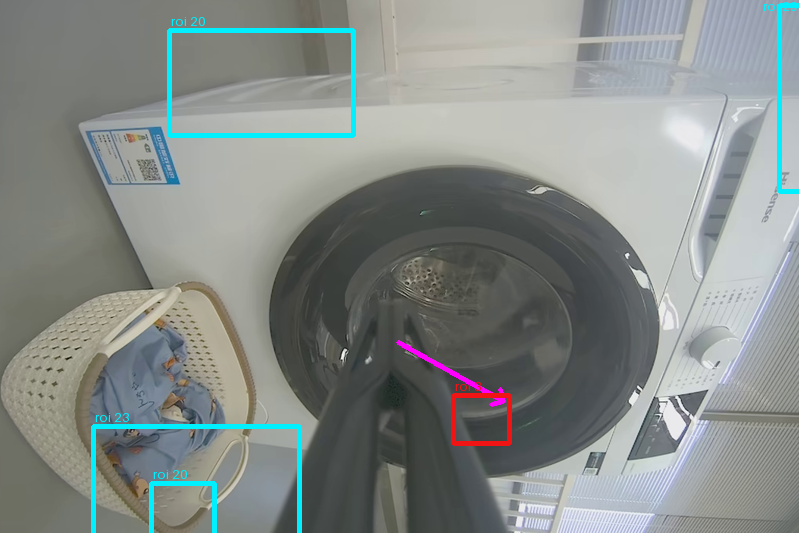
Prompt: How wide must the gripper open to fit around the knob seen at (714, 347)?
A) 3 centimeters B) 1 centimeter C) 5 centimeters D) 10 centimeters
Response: C) 5 centimeters

